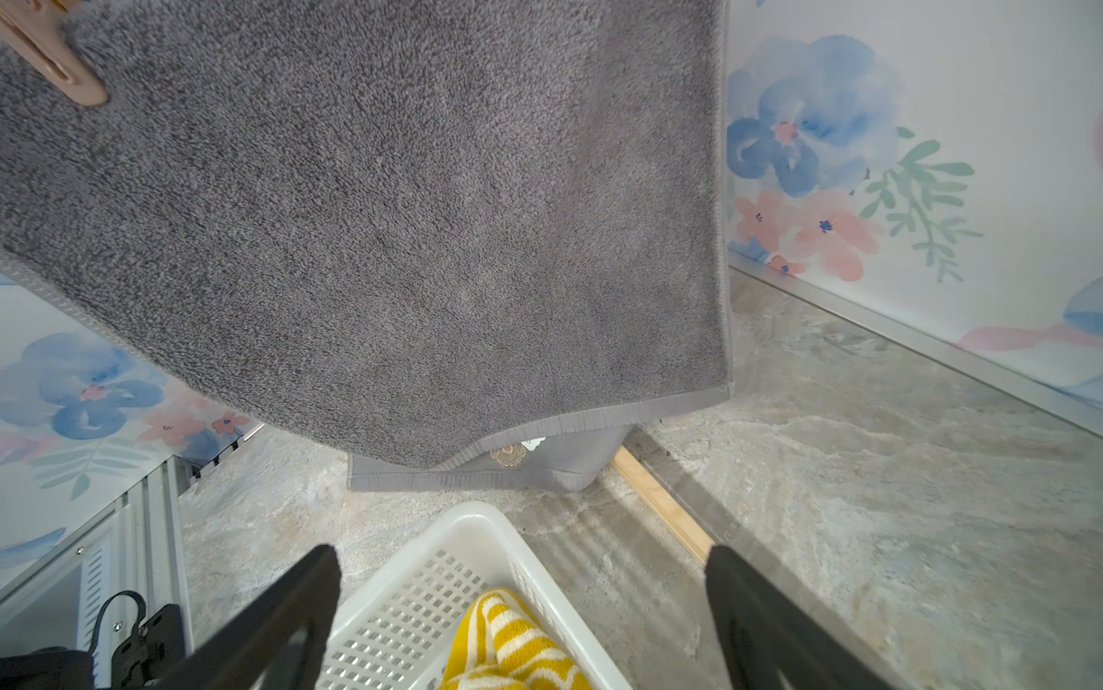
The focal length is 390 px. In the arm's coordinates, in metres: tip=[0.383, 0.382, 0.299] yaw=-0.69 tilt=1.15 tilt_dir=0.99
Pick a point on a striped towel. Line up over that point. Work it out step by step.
Striped towel: pixel (503, 655)
Going straight down, the gripper lands at: (617, 643)
Offset right in the image ≈ -0.074 m
Offset up in the image ≈ -0.009 m
Image right, in the arm's axes = (cos(yaw), sin(yaw)) = (cos(-0.69), sin(-0.69)) = (0.771, -0.637)
Image up, in the arm's axes = (-sin(yaw), cos(yaw)) = (0.637, 0.771)
Move = offset right * image right + offset up * image up = -0.074 * (0.771, -0.637) + (-0.009) * (0.637, 0.771) = (-0.063, 0.040) m
Goal = tip + move = (0.383, 0.382) + (-0.063, 0.040) = (0.320, 0.422) m
Distance to move = sqrt((-0.063)^2 + 0.040^2) = 0.075 m
Lined up to begin with (within 0.02 m)? 0.075 >= 0.02, so no
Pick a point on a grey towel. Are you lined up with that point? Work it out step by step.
Grey towel: pixel (381, 211)
Going straight down, the gripper lands at: (617, 643)
Offset right in the image ≈ -0.091 m
Offset up in the image ≈ 0.178 m
Image right, in the arm's axes = (cos(yaw), sin(yaw)) = (cos(-0.69), sin(-0.69)) = (0.771, -0.637)
Image up, in the arm's axes = (-sin(yaw), cos(yaw)) = (0.637, 0.771)
Move = offset right * image right + offset up * image up = -0.091 * (0.771, -0.637) + 0.178 * (0.637, 0.771) = (0.043, 0.195) m
Goal = tip + move = (0.383, 0.382) + (0.043, 0.195) = (0.426, 0.577) m
Distance to move = sqrt(0.043^2 + 0.195^2) = 0.200 m
Lined up (within 0.02 m)? 0.200 >= 0.02, so no
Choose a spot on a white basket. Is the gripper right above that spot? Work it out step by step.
White basket: pixel (396, 624)
Going straight down, the gripper lands at: (617, 643)
Offset right in the image ≈ -0.159 m
Offset up in the image ≈ 0.009 m
Image right, in the arm's axes = (cos(yaw), sin(yaw)) = (cos(-0.69), sin(-0.69)) = (0.771, -0.637)
Image up, in the arm's axes = (-sin(yaw), cos(yaw)) = (0.637, 0.771)
Move = offset right * image right + offset up * image up = -0.159 * (0.771, -0.637) + 0.009 * (0.637, 0.771) = (-0.117, 0.108) m
Goal = tip + move = (0.383, 0.382) + (-0.117, 0.108) = (0.266, 0.490) m
Distance to move = sqrt((-0.117)^2 + 0.108^2) = 0.159 m
Lined up (within 0.02 m)? 0.159 >= 0.02, so no
